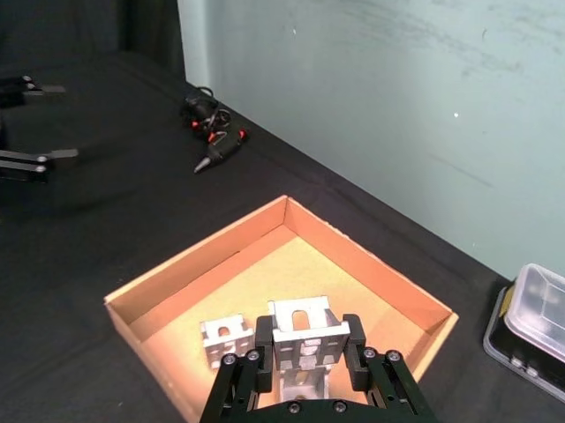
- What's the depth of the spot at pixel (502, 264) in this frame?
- 65.4 cm
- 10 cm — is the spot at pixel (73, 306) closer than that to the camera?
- no
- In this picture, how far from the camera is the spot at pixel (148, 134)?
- 50.1 cm
